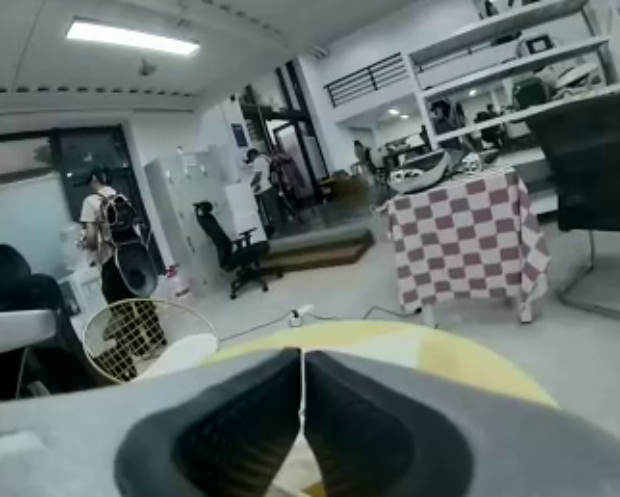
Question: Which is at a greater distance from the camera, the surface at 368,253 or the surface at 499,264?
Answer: surface at 368,253

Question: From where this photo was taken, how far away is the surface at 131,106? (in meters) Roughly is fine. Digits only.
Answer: 3.2

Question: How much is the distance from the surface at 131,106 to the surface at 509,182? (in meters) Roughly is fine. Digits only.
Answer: 4.2

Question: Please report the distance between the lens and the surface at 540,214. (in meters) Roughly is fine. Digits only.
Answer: 2.4

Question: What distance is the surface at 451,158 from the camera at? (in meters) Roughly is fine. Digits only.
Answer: 1.5

